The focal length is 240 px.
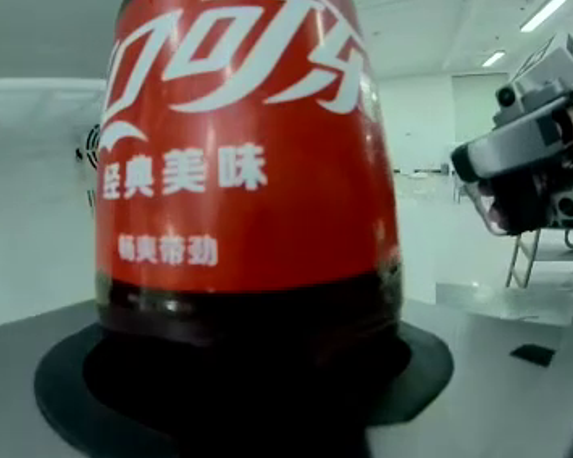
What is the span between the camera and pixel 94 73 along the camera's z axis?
0.205 meters

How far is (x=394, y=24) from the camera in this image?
7.575 ft

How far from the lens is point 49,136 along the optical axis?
0.187 metres

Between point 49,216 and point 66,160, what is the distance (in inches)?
2.85

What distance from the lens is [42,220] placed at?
20.3 centimetres

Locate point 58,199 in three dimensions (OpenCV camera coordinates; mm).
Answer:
(-267, -20, 216)

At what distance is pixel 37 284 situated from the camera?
0.208 metres

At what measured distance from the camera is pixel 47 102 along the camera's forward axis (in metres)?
0.174

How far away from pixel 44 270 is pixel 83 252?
2.12 inches

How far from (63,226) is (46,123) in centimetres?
12.8

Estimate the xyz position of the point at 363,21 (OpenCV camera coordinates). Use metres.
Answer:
(1.055, -2.407, 2.241)

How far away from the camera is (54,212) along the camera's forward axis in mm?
214

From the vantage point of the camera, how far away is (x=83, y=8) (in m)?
0.105

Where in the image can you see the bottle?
(244, 136)
